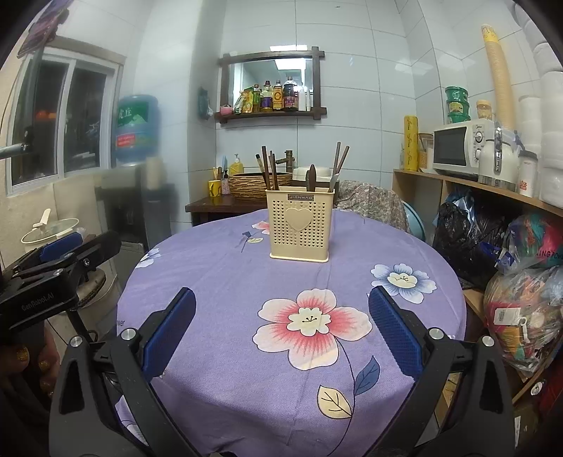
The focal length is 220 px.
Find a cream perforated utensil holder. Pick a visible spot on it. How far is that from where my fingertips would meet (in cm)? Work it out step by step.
Where the fingertips would meet: pixel (283, 286), depth ≈ 12.9 cm
Cream perforated utensil holder: pixel (299, 214), depth ≈ 44.3 cm
Forward = object depth - fingertip depth = 44.3 - 12.9 = 31.4 cm
Right of the fingertips ≈ 3.5 cm
Down from the fingertips ≈ -6.1 cm
Distance = sqrt(forward^2 + right^2 + down^2) = sqrt(31.4^2 + 3.5^2 + (-6.1)^2) = 32.2 cm
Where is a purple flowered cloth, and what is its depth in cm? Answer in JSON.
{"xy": [282, 364], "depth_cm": 21.7}
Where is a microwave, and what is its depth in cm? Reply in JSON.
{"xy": [458, 143], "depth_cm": 70.0}
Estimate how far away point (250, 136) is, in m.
1.421
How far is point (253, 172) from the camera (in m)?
1.498
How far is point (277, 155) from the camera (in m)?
1.441
